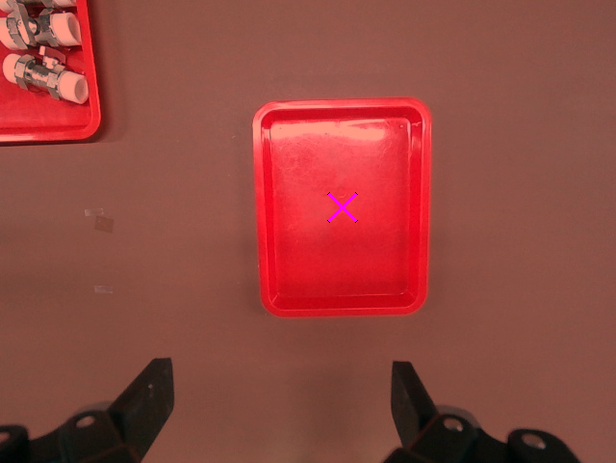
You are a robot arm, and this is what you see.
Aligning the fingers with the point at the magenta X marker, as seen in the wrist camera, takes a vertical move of 49mm up.
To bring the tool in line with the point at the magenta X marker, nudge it right.
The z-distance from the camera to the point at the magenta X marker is 594mm.
